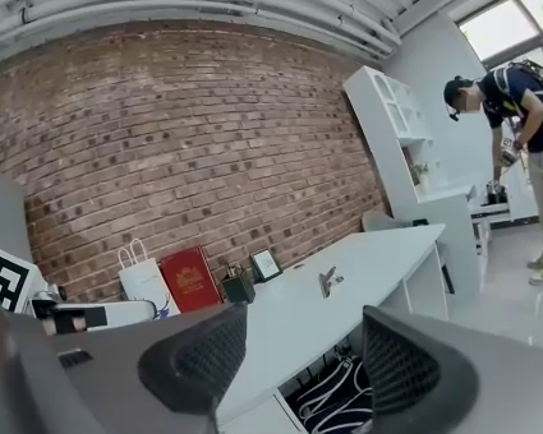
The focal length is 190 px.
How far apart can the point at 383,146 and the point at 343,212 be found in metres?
0.622

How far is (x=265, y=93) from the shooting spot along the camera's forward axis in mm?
1103

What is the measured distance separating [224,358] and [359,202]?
138.4cm

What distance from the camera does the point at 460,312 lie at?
829 millimetres

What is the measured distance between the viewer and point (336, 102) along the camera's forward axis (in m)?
1.373

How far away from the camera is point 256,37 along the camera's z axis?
1.156 metres

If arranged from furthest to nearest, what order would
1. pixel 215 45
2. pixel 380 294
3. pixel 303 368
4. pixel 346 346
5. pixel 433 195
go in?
pixel 433 195, pixel 215 45, pixel 346 346, pixel 380 294, pixel 303 368

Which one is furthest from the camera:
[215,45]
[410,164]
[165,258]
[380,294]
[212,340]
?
[410,164]

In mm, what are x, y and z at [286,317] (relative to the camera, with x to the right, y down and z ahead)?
(38, 284, 508)

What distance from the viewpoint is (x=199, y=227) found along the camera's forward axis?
857 millimetres

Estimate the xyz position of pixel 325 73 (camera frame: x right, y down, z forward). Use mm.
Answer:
(430, -1246, 1386)

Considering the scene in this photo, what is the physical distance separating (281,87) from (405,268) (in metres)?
1.295

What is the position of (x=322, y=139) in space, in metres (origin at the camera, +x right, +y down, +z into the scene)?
(0.342, -0.534, 1.235)

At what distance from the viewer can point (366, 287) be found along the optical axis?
1.586ft

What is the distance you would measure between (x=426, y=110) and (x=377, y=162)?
1.304 meters

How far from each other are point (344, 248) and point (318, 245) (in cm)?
18.7

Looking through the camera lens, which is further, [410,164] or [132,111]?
[410,164]

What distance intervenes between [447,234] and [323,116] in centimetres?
123.0

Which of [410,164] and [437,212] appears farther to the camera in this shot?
[410,164]

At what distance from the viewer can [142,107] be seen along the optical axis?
80.7 cm

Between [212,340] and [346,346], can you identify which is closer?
[212,340]

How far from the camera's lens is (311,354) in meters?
0.330

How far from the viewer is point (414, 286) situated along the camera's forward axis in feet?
2.576
